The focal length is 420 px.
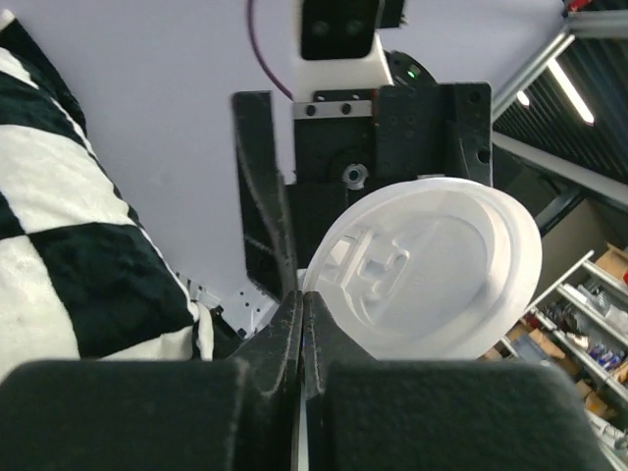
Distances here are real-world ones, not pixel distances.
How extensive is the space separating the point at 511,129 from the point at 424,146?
4.540 meters

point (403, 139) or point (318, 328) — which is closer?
point (318, 328)

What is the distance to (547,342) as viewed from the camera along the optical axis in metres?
3.531

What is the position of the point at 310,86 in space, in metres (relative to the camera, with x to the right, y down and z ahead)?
(-0.002, -0.086, 0.245)

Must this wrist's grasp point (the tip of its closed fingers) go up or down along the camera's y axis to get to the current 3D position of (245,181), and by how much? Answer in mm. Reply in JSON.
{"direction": "up", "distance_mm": 50}

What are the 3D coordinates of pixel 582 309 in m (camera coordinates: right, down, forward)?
(2.192, 0.606, 3.425)

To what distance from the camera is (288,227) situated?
0.199 meters

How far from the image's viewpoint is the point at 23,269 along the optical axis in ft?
1.324

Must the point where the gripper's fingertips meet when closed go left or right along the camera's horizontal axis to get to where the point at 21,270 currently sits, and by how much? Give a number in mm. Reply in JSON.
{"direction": "left", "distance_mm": 280}

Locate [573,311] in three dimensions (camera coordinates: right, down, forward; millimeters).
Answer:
(2173, 637, 3512)

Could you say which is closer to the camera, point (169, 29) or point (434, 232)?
point (434, 232)

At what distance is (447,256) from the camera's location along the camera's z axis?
0.537 ft

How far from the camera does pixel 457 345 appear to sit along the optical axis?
0.582 feet

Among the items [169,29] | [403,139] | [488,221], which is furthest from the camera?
[169,29]

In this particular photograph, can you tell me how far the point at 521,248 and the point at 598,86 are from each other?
3341mm

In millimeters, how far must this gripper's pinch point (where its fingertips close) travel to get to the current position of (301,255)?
98

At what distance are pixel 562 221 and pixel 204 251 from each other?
13.172ft

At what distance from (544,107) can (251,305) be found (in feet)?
11.344

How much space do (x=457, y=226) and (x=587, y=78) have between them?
10.953 ft

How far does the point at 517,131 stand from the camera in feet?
13.721

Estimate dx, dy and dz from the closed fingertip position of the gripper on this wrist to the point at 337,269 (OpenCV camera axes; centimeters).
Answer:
(1.2, -0.8, 1.1)

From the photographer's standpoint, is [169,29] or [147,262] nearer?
[147,262]

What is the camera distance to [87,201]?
493mm

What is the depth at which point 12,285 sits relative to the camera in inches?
15.33

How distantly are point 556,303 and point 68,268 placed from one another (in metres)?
4.024

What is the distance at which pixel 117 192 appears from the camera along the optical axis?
57.7cm

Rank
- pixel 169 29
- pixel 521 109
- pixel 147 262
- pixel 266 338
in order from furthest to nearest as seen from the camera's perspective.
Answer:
pixel 521 109
pixel 169 29
pixel 147 262
pixel 266 338
